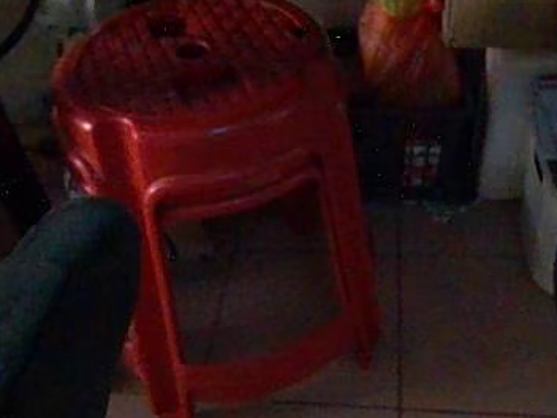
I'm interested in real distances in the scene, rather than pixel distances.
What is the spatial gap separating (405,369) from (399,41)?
1.603 feet

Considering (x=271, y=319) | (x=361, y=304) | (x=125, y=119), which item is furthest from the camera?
(x=271, y=319)

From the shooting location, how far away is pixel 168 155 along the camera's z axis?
594mm

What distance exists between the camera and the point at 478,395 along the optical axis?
2.788 feet

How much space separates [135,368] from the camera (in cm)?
81.1

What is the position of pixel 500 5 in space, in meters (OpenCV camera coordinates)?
(0.312, -0.285, 0.879)

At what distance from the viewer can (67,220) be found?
0.086 m

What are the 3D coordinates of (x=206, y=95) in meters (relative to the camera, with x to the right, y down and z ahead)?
(-0.068, -0.109, 0.619)

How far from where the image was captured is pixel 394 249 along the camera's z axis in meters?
1.039

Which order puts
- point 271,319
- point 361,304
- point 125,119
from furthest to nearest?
point 271,319 → point 361,304 → point 125,119

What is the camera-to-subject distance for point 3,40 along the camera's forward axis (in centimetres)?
101.4

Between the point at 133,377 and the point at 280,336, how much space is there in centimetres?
21.8

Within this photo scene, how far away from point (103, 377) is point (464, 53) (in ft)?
3.328

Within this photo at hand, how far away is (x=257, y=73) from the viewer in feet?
2.093

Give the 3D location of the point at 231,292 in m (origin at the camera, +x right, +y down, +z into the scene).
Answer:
(-0.072, 0.131, 1.019)

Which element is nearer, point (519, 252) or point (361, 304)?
point (361, 304)

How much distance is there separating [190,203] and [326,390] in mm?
394

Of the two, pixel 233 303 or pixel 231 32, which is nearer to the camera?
pixel 231 32

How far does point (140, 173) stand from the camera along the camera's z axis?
60.6cm

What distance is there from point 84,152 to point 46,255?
57.1 cm

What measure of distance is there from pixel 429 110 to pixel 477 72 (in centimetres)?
9.6

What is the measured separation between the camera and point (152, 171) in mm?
602

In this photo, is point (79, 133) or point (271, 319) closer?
point (79, 133)
